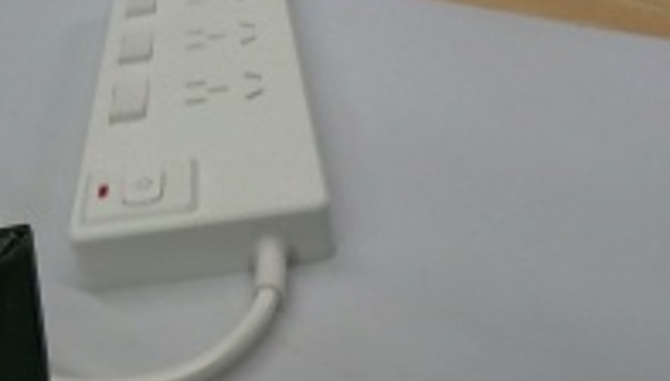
What's the camera's distance to pixel (335, 243)?
It's roughly 25.9 cm from the lens.
Find the real distance, not the image one, between pixel (52, 11) and pixel (460, 134).
My estimate is 25.2 cm.
So how far away from us is pixel (362, 96) in this picture?
Its depth is about 32.9 cm.
Give the 3D distance separating pixel (399, 124) and pixel (362, 96).
About 2.6 cm, straight-line.
Is it pixel (52, 11) or pixel (460, 134) that's closer to the camera?
Pixel (460, 134) sits closer.
